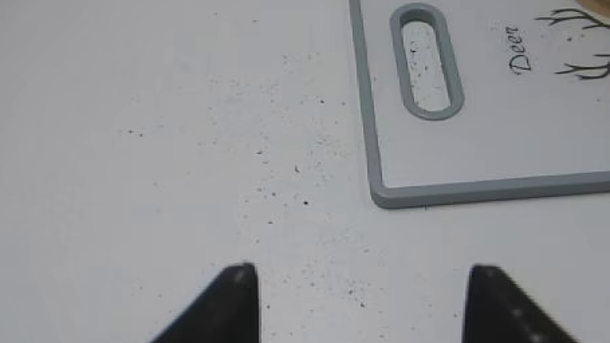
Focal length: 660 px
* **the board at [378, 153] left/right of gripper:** right
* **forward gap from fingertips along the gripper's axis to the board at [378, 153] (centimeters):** 27.6
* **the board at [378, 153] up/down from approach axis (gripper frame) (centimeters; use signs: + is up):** -7.7
